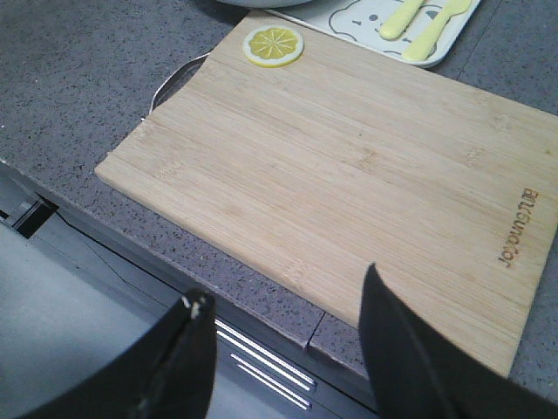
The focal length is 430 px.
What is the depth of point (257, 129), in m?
0.367
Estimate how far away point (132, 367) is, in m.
0.076
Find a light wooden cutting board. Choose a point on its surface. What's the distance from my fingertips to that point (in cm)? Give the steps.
Where the fingertips would meet: pixel (287, 317), depth ≈ 11.7 cm
Light wooden cutting board: pixel (336, 161), depth ≈ 34.5 cm
Ahead = object depth - fingertip depth = 34.5 - 11.7 = 22.8 cm
Right of the fingertips ≈ 4.5 cm
Down from the fingertips ≈ -6.2 cm
Total distance = √(ahead² + right² + down²) = √(22.8² + 4.5² + (-6.2)²) = 24.1 cm
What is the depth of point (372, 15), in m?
0.458
